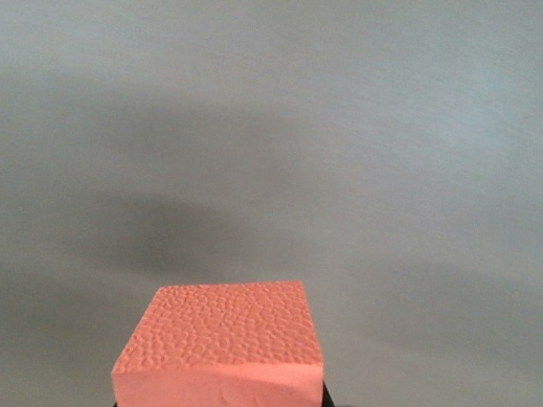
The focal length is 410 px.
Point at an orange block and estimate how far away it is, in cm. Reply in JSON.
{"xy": [218, 374], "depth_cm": 12.2}
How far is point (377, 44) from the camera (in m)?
0.285
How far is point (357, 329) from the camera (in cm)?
35.0
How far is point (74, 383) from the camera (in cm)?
40.1
